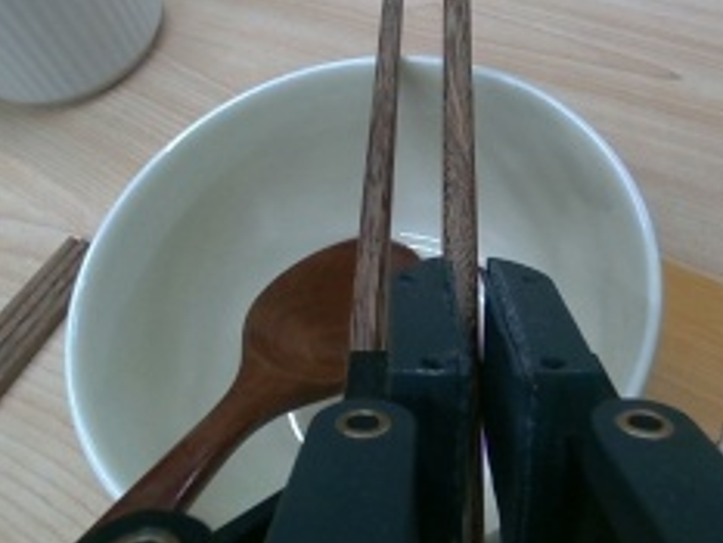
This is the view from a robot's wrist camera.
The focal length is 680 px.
<question>What is the depth separation between the surface at column 519, row 538 and the coaster seen at column 702, row 345, the farther of the two (centimeters)?</question>
<answer>9.7 centimetres</answer>
<question>What is the depth separation between the surface at column 532, row 339 and the surface at column 324, row 311, the farther of the two (centimeters)?</question>
<answer>8.8 centimetres</answer>
<question>the depth at the spoon seen at column 283, row 345 (centimeters)?</question>
<answer>15.6 centimetres</answer>
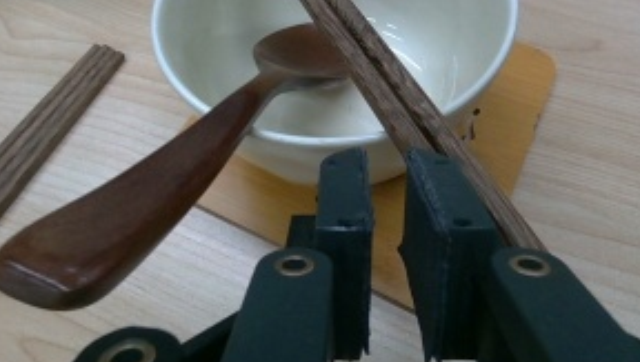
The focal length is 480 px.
<question>What is the depth separation between the chopsticks seen at column 363, row 47 and the orange mat seen at column 518, row 92, the farther of the two (centimeters)?</question>
<answer>8.0 centimetres</answer>
<question>What is the depth separation between the surface at column 147, row 209 and the surface at column 318, row 36, the farther of the two (centimeters)?</question>
<answer>11.7 centimetres</answer>
<question>the depth at the surface at column 543, row 18 (centimeters)?</question>
<answer>23.6 centimetres</answer>
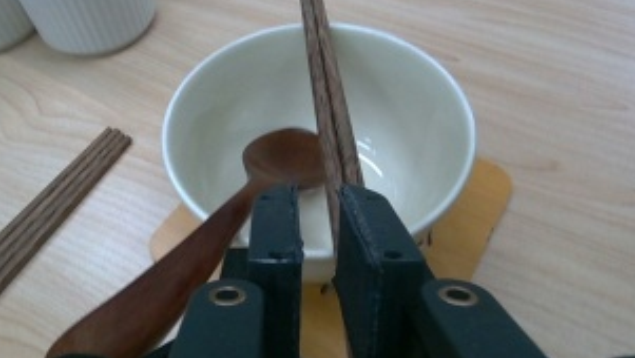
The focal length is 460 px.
<question>What is the depth separation between the white bowl seen at column 195, row 100 and the orange coaster seen at column 484, row 203, the farther of the two (centimeters)?</question>
<answer>3.9 centimetres</answer>
<question>What is the depth separation between the surface at column 140, row 312 and the surface at column 68, row 274, the farther of the two (centimeters)?</question>
<answer>12.4 centimetres</answer>
<question>the depth at the wooden spoon seen at column 279, row 156 (centimeters)?</question>
<answer>21.8 centimetres</answer>
